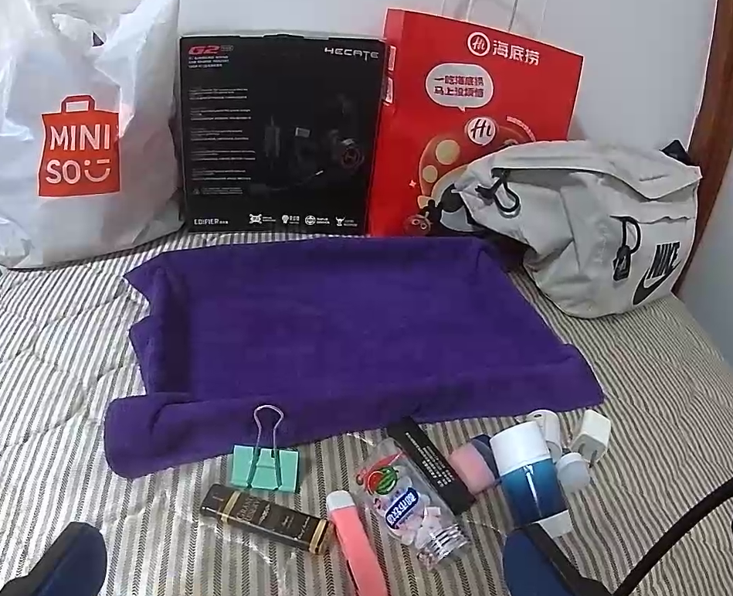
**Question:** Range to pixel (618, 539) in mm? Roughly is fine. Just the number.
**Answer:** 271

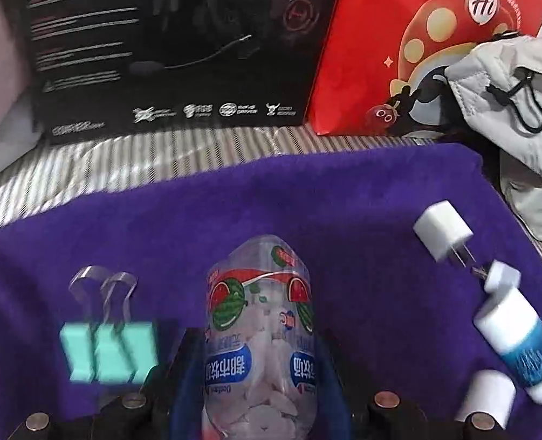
**Question:** Range to pixel (167, 348) in mm? Roughly is fine. Just the number.
**Answer:** 140

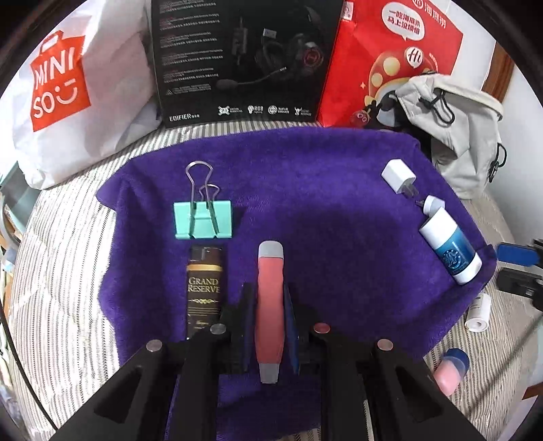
**Question:** Range to pixel (344, 276) in mm? Roughly is fine. Just the number.
**Answer:** 143

